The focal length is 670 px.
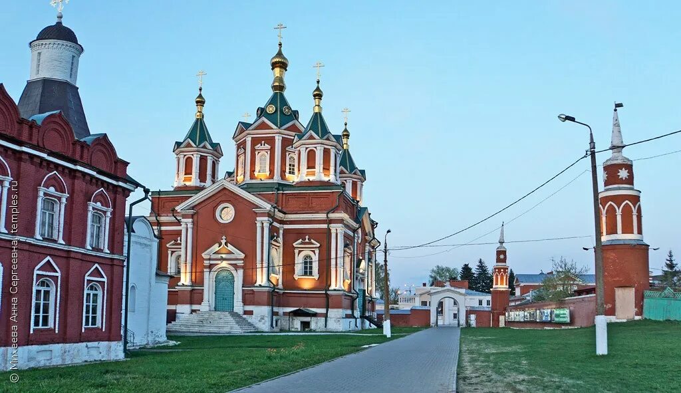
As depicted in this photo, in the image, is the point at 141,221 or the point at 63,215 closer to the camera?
the point at 63,215

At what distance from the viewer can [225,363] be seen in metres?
16.9

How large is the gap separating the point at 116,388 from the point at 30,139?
758cm

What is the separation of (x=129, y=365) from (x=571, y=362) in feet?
37.1

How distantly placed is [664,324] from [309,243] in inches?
807

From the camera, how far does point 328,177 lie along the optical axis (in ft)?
144

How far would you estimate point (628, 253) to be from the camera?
1389 inches

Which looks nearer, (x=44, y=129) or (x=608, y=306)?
(x=44, y=129)

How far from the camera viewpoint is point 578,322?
43.1 m

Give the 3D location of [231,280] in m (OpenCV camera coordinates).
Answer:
(-6.66, 5.14, 40.50)

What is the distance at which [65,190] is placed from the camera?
17.9m

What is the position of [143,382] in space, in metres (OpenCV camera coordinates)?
(-3.86, 3.64, 13.07)

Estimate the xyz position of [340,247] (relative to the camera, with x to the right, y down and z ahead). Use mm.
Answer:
(-21, 3225, 41906)

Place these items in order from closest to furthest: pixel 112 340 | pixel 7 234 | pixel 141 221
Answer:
pixel 7 234 < pixel 112 340 < pixel 141 221

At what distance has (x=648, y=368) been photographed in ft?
49.4

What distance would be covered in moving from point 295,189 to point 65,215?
83.2 feet

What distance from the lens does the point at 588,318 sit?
4069cm

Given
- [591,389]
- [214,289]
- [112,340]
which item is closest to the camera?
[591,389]

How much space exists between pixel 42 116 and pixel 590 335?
24266mm

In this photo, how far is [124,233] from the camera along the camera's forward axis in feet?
74.2

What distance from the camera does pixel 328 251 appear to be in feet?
138

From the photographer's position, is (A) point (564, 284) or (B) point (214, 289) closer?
(B) point (214, 289)

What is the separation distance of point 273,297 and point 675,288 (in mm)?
34111
